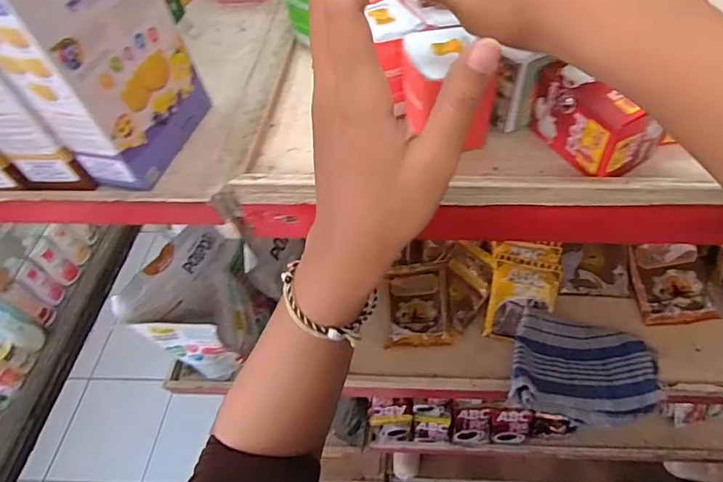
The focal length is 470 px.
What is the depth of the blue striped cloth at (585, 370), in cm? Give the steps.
Opposite edges: (512, 351), (662, 392)
Actual size ≈ 20.2 cm
Size in pixels = √((662 - 512)² + (392 - 351)²) = 156 px
Distance = focal length · actual size / size in pixels = 470 · 20.2 / 156 = 60.9 cm
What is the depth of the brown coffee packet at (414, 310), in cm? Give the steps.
Opposite edges: (420, 264), (419, 346)
Actual size ≈ 12.2 cm
Size in pixels = √((420 - 419)² + (346 - 264)²) = 82 px
Distance = focal length · actual size / size in pixels = 470 · 12.2 / 82 = 69.9 cm
